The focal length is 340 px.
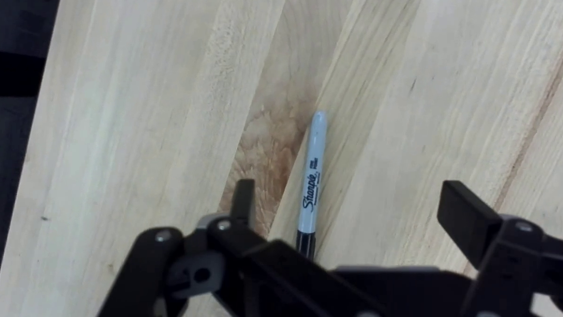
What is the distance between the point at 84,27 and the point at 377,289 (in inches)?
10.19

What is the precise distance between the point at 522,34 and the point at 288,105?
0.525 feet

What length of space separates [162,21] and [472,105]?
22.1 centimetres

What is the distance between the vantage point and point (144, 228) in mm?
265

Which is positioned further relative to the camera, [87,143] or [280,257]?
[87,143]

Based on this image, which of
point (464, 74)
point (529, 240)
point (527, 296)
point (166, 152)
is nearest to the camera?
point (527, 296)

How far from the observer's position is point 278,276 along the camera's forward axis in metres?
0.09

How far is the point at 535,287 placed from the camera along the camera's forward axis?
0.08 metres

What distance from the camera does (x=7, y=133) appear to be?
124.2 centimetres

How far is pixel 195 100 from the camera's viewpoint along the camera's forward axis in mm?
247

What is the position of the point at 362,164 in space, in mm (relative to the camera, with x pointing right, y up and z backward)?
(58, -5, -245)

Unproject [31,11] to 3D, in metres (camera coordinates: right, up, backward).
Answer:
(-0.806, 0.472, -1.113)

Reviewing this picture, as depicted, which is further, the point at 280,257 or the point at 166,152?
the point at 166,152

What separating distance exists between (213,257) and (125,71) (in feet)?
0.61

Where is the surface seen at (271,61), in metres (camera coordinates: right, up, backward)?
(-0.007, 0.068, -0.238)

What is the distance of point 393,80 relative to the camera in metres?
0.23

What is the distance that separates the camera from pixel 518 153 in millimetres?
235

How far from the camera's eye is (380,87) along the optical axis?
9.29 inches

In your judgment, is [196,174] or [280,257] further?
[196,174]

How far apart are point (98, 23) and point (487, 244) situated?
0.27 m

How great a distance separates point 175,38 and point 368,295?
218 mm

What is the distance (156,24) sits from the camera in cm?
24.0

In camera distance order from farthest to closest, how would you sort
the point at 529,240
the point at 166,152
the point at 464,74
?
the point at 166,152, the point at 464,74, the point at 529,240
